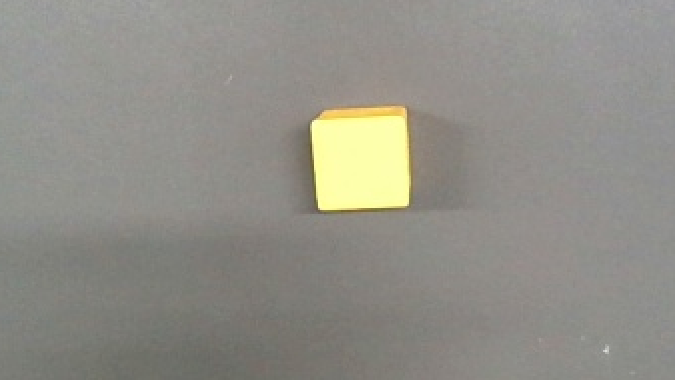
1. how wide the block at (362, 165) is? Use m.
around 0.050 metres
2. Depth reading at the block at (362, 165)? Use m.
around 0.407 metres
